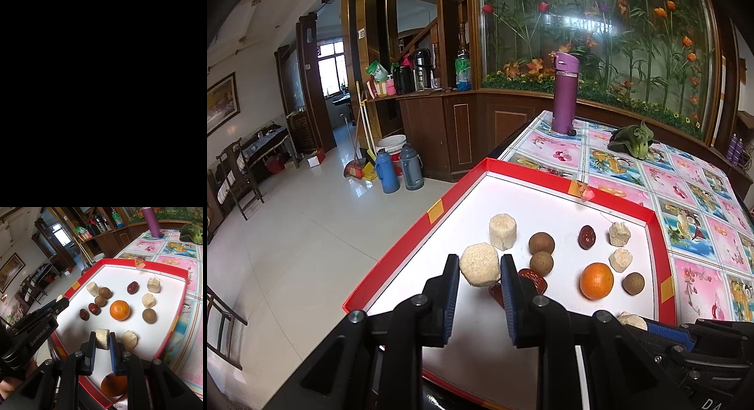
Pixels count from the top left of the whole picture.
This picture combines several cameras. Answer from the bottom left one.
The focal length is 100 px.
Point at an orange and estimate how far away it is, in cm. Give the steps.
Position in the image: (119, 310)
Opposite edges: (112, 303), (127, 317)
Size in pixels = sqrt((127 - 112)^2 + (317 - 303)^2) = 21 px
Real size ≈ 3.3 cm
Depth = focal length * real size / size in pixels = 100 * 3.3 / 21 = 15.7 cm
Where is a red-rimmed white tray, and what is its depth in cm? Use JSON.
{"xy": [183, 272], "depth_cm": 13.8}
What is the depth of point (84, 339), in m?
0.177
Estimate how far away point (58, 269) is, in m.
3.644
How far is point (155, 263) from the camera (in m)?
0.180
